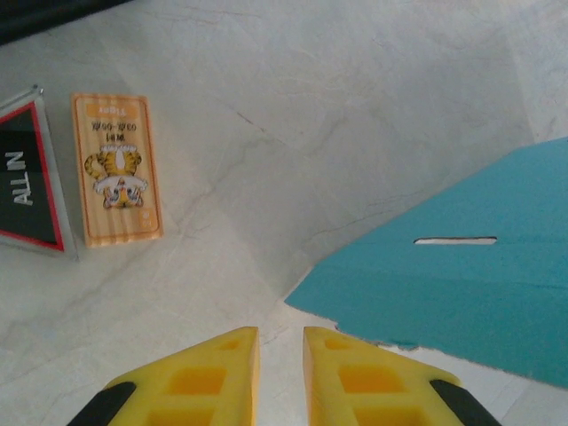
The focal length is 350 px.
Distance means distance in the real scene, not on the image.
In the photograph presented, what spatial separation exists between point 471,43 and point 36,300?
354mm

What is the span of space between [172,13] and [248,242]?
0.119m

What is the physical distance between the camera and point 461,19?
0.959ft

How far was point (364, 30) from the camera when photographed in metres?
0.234

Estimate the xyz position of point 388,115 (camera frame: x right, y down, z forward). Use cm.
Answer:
(7.4, -6.7, 23.6)

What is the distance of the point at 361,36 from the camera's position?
0.760 ft

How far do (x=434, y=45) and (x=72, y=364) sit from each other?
1.013ft

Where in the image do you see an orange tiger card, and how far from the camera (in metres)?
(116, 169), 0.137 metres

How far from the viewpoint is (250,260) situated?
0.176m

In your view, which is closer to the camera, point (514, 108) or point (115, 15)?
point (115, 15)

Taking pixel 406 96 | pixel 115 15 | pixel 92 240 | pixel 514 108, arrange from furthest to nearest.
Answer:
pixel 514 108 → pixel 406 96 → pixel 115 15 → pixel 92 240

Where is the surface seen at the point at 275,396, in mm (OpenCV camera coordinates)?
(-2, 92, 175)

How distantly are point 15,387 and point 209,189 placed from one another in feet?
0.352

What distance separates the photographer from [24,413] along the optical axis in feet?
0.416

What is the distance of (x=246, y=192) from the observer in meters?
0.179

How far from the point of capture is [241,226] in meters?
0.176

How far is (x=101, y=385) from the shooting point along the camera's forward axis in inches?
5.48

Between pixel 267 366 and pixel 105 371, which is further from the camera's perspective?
pixel 267 366
